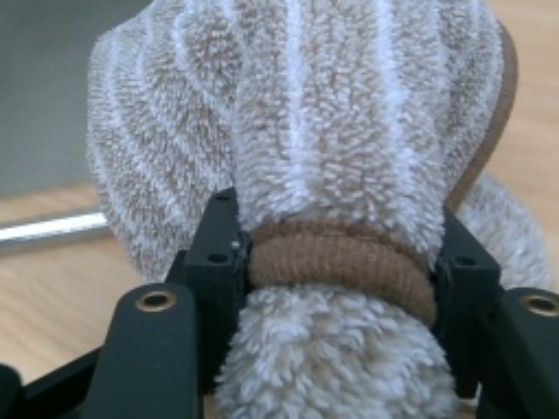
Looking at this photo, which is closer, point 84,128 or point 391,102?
point 391,102

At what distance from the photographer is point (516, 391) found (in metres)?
0.065

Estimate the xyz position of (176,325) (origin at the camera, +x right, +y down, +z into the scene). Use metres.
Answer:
(-0.014, 0.016, 0.066)

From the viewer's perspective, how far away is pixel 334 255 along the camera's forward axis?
7.6 cm

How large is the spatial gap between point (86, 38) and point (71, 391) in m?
0.251

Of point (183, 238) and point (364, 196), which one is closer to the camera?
point (364, 196)

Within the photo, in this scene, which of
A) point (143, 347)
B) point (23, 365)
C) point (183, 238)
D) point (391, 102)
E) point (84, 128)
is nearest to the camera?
point (143, 347)

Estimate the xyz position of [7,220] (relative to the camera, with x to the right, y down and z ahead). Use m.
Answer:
(-0.106, 0.004, 0.186)

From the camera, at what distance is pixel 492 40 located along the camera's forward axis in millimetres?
105

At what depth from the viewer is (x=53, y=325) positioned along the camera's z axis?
6.11 inches

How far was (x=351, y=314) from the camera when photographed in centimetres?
7.1

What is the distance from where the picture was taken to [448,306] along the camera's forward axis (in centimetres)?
7.8

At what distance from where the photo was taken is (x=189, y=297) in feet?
0.239

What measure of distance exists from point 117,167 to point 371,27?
66mm

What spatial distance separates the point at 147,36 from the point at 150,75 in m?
0.014

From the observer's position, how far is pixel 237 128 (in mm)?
96

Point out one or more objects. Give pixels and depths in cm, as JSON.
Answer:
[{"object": "rolled beige striped towel", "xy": [345, 88], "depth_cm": 8.9}]

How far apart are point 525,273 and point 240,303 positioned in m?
0.087
